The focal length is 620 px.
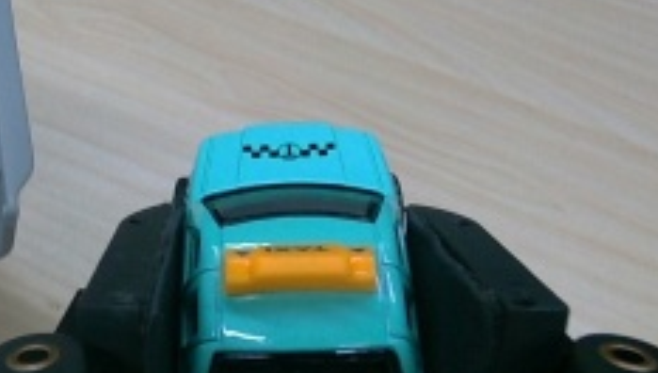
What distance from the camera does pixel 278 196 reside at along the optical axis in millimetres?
86

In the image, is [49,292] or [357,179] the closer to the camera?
[357,179]

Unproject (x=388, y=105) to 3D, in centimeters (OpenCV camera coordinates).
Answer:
(2.6, -3.7, 29.0)

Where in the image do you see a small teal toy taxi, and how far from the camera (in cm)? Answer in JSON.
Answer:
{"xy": [295, 309], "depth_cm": 7.6}

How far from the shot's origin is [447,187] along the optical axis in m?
0.269

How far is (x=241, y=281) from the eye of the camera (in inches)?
2.95

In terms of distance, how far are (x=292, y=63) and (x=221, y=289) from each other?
22.9cm

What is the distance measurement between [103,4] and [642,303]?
0.272 metres

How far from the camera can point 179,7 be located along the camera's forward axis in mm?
304

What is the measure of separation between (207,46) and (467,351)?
0.806 feet

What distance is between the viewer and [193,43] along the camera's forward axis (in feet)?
0.953

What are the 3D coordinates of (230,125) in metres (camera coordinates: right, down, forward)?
(-0.044, -0.026, 0.266)

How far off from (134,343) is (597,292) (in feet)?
0.752

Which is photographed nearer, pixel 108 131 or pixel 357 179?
pixel 357 179

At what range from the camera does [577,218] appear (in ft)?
0.895

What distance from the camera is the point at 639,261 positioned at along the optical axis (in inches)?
10.49

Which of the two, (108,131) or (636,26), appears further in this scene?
(636,26)

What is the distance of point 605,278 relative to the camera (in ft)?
0.848
